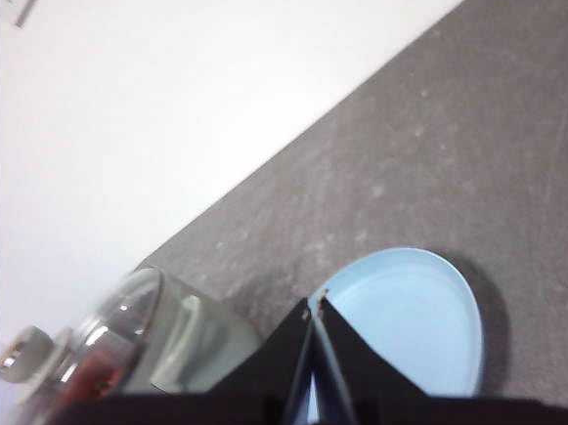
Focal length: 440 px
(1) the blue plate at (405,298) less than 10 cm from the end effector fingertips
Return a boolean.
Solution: false
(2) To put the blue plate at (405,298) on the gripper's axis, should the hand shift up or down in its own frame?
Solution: down
